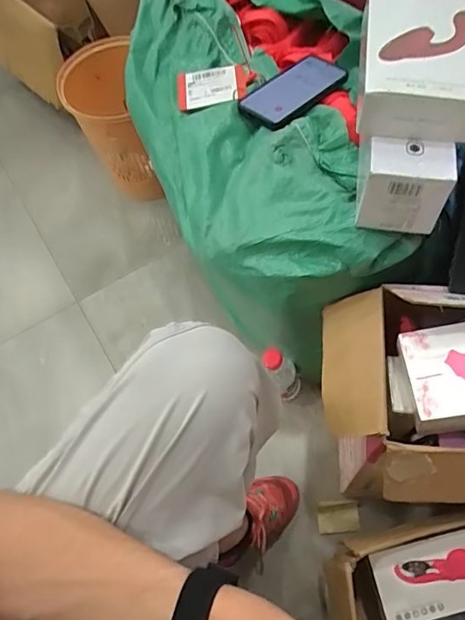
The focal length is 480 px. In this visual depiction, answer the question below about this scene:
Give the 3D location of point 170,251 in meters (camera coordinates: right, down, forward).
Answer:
(-0.143, -0.137, 1.142)

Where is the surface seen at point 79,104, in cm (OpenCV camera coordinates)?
(-35.0, -47.3, 115.7)

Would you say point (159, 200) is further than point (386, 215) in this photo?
Yes

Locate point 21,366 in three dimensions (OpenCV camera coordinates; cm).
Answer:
(-44.6, 12.1, 105.4)

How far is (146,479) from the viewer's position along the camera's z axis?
34.1 cm

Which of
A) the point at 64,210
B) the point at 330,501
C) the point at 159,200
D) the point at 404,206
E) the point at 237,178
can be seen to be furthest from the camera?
the point at 64,210

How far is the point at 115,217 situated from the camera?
1237 millimetres

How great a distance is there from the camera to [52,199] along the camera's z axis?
4.467ft

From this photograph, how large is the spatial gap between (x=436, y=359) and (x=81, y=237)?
39.33 inches

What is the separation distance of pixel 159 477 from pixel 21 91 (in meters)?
1.457

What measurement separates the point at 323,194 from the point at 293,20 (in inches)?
13.71

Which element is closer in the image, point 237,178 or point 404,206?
point 404,206

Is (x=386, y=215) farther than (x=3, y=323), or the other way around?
(x=3, y=323)

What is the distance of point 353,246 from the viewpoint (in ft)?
1.873

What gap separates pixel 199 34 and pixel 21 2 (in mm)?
680

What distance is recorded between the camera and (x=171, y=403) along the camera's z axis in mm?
341

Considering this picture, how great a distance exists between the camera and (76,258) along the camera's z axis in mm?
1282

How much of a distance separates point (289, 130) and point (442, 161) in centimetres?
21.7

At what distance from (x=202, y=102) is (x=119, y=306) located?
0.601 metres

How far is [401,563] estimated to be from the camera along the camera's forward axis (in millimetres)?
674

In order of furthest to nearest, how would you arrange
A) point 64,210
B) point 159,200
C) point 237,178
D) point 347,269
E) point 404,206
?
point 64,210
point 159,200
point 237,178
point 347,269
point 404,206

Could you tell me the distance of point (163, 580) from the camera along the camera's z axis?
0.954 ft

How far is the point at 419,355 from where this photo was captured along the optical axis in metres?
0.562
